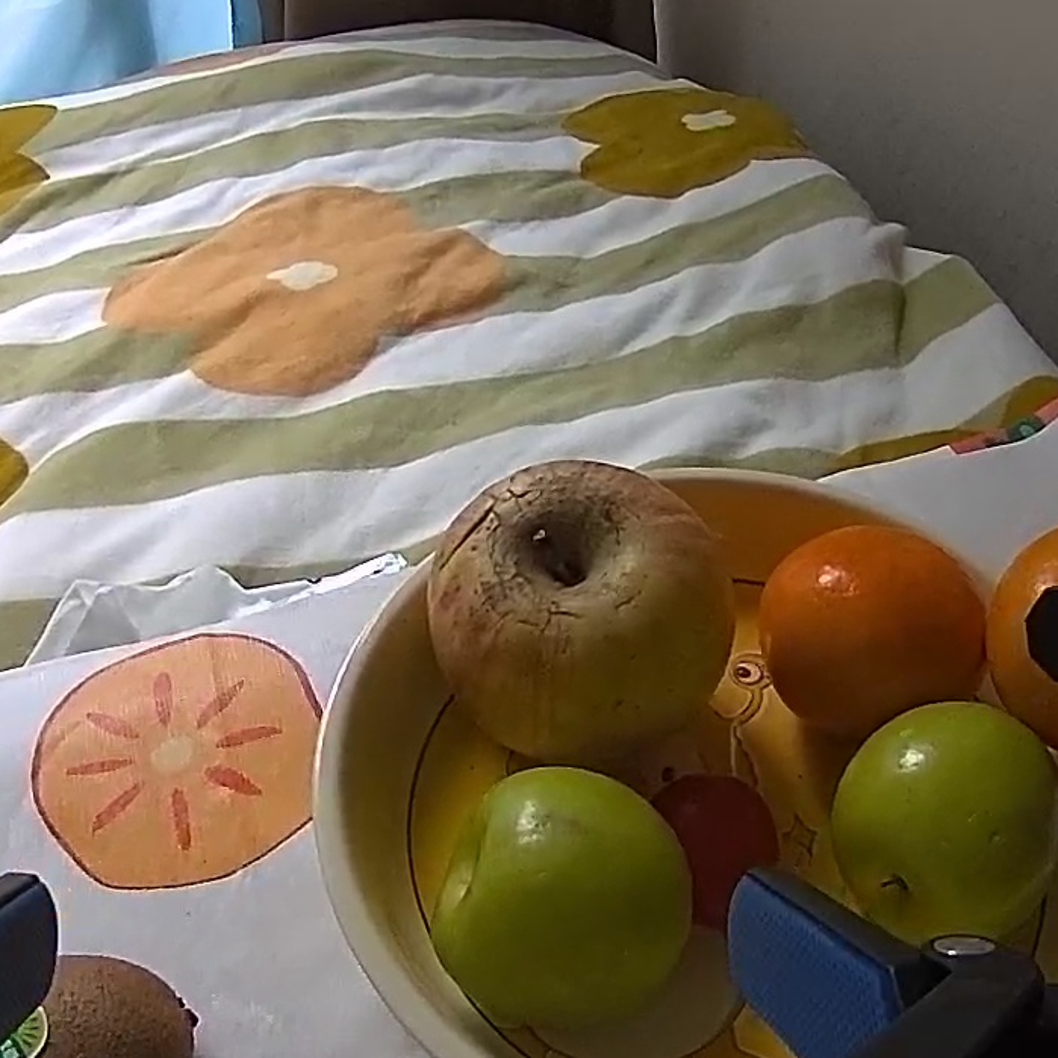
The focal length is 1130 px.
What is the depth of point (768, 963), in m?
0.123
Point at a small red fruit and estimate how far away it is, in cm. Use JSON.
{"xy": [713, 825], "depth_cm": 24.0}
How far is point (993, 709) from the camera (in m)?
0.224
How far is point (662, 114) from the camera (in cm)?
96.1
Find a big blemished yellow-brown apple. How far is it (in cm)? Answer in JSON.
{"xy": [580, 610], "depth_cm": 24.2}
